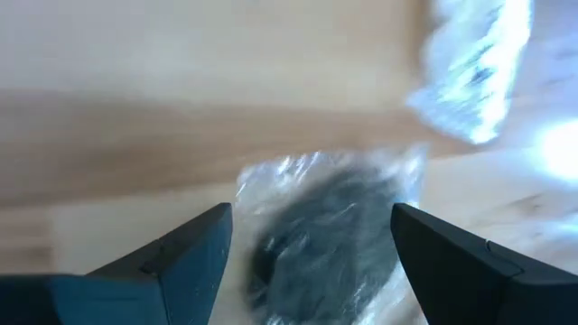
Input: Which side of the dark round disc near 330,230 is the inner side, facing the shiny packet near 479,67, in the image, left or right?
Output: right
Input: If a push sent the dark round disc near 330,230 sliding away from the shiny packet near 479,67, which direction would it head from the camera's viewpoint, left or right?
Output: left
